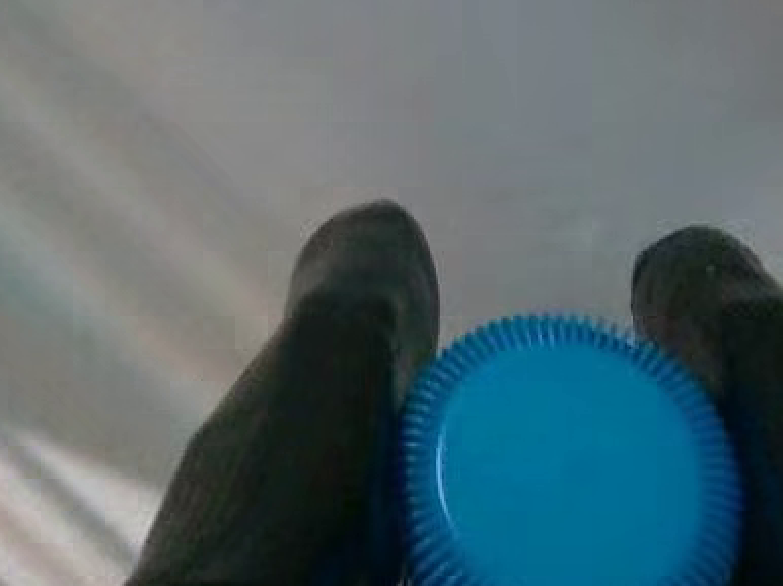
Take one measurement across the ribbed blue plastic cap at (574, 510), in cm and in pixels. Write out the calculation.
Actual size ≈ 2.7 cm
Endpoints: (406, 510), (741, 510)
Size in pixels = 741 - 406 = 335 px
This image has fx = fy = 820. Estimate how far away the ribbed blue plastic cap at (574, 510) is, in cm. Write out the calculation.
Depth = focal length · actual size / size in pixels = 820 · 2.7 / 335 = 6.6 cm
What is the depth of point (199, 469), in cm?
5.9
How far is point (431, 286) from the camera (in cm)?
9.2
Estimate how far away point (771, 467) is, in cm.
6.1
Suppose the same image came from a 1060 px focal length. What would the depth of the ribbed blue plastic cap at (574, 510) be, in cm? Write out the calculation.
Depth = focal length · actual size / size in pixels = 1060 · 2.7 / 335 = 8.5 cm
